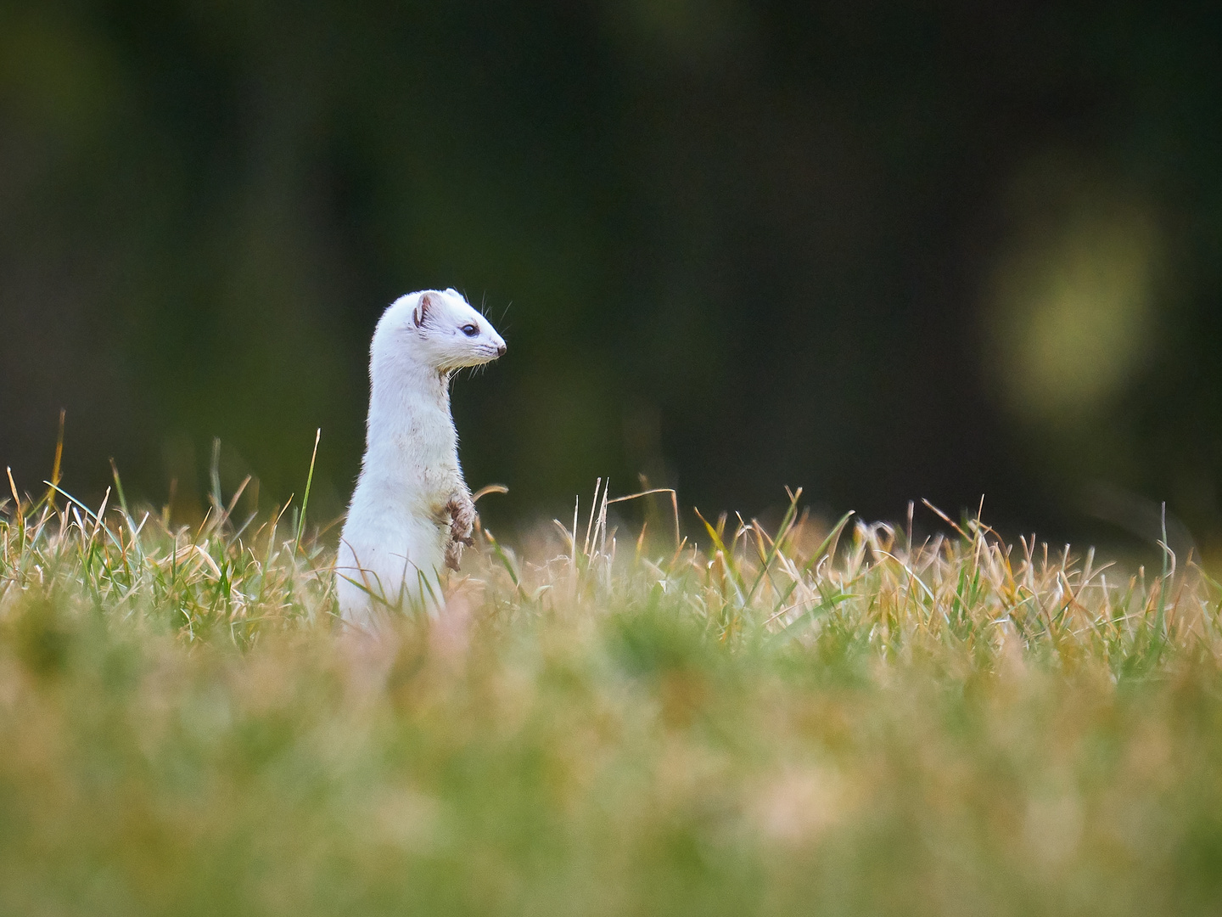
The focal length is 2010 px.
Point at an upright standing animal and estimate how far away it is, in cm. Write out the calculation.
Location: (411, 458)
Opposite edges: (374, 627), (438, 290)
Size in pixels = √((438 − 374)² + (627 − 290)²) = 343 px
Actual size ≈ 13.5 cm
Distance = focal length × actual size ÷ size in pixels = 2010 × 13.5 ÷ 343 = 79.1 cm
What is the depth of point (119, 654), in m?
0.672
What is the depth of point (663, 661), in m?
0.689
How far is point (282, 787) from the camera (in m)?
0.595
